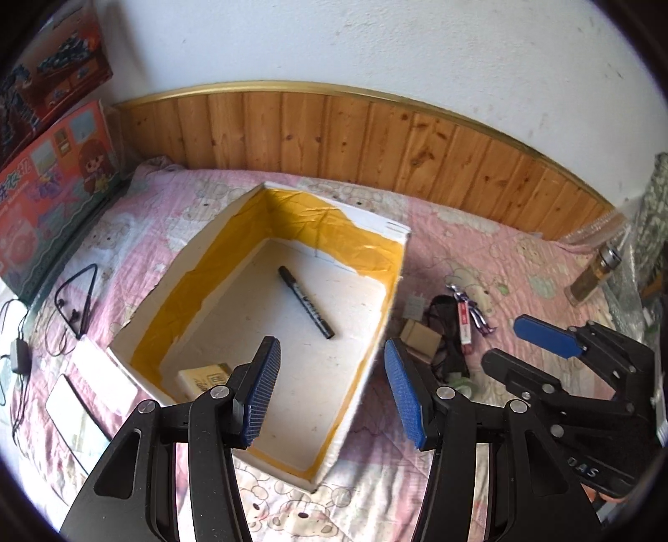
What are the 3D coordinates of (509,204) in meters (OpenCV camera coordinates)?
(0.415, -0.166, 0.475)

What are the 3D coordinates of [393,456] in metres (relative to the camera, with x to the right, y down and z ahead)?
(0.074, 0.212, 0.242)

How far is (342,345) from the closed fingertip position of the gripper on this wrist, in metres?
0.208

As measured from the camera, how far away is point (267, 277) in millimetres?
386

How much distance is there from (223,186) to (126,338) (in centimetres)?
42.0

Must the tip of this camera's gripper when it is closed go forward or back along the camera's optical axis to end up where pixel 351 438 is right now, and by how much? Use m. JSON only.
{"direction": "forward", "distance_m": 0.124}

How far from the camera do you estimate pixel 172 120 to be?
1.676 feet

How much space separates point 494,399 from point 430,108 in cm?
51.6

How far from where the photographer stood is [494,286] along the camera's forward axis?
424 millimetres

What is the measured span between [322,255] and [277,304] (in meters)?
0.110

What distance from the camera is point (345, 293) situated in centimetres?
38.0

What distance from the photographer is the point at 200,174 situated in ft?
1.798

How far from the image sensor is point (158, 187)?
51.5cm

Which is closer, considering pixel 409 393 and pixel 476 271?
pixel 409 393

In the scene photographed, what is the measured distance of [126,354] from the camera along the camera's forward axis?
204 mm

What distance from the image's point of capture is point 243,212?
1.074ft

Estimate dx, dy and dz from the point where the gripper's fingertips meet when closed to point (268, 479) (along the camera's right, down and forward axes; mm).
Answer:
(-68, 191, 83)

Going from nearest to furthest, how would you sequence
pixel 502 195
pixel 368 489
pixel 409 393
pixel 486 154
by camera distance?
1. pixel 409 393
2. pixel 368 489
3. pixel 486 154
4. pixel 502 195

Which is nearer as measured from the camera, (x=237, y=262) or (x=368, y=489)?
(x=368, y=489)

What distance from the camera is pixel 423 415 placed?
6.6 centimetres

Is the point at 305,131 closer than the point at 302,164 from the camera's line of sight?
Yes

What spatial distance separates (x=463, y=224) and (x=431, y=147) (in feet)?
0.632

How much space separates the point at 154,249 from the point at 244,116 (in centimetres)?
35.7

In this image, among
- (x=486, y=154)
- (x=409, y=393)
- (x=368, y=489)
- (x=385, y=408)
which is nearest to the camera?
(x=409, y=393)

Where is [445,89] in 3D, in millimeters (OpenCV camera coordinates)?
(216, -352, 352)

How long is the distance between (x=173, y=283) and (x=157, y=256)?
192mm

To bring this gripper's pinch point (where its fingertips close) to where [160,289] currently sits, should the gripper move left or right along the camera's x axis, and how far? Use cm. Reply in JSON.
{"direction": "left", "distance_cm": 18.7}
